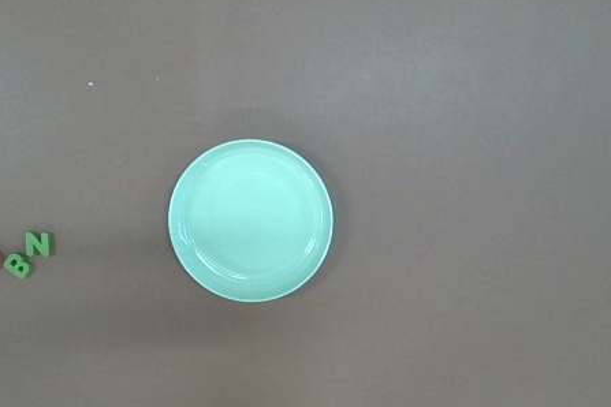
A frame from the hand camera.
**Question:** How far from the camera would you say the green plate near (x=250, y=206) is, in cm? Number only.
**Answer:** 65.3

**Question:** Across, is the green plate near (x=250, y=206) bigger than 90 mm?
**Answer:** yes

